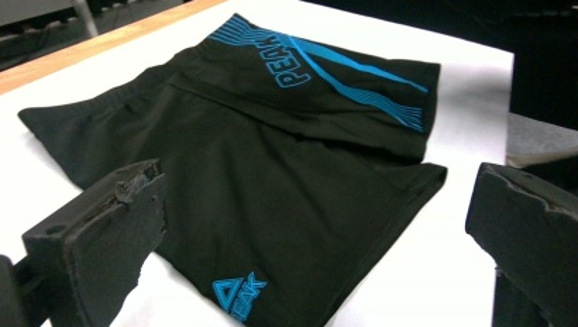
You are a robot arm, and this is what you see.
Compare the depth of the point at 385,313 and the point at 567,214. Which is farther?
The point at 385,313.

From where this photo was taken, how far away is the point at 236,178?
~25.7 centimeters.

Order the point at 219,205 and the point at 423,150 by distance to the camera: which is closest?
The point at 219,205.

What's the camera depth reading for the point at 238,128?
~30.1 centimeters.

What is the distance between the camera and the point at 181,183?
~25.0 centimeters.

